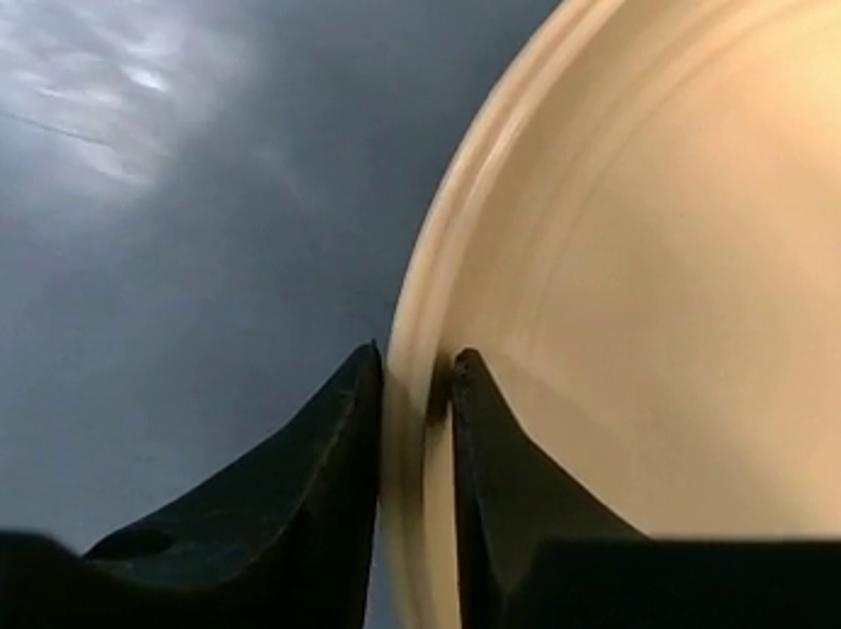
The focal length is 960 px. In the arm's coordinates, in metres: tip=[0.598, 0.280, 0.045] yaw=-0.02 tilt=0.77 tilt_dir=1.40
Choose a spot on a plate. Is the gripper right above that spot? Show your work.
Plate: at (817, 229)
Where the gripper would land: (416, 368)
Error right in the picture: about 0.065 m
Error up in the picture: about 0.021 m
Picture right, in the arm's axes = (cos(yaw), sin(yaw)) = (cos(-0.02), sin(-0.02)) = (1.000, -0.020)
Picture up, in the arm's axes = (-sin(yaw), cos(yaw)) = (0.020, 1.000)
Move = error right * picture right + error up * picture up = 0.065 * (1.000, -0.020) + 0.021 * (0.020, 1.000) = (0.065, 0.020) m
Target = tip + move = (0.598, 0.280) + (0.065, 0.020) = (0.663, 0.300) m
Distance to move = sqrt(0.065^2 + 0.020^2) = 0.068 m
Lined up (within 0.02 m)? 0.068 >= 0.02, so no
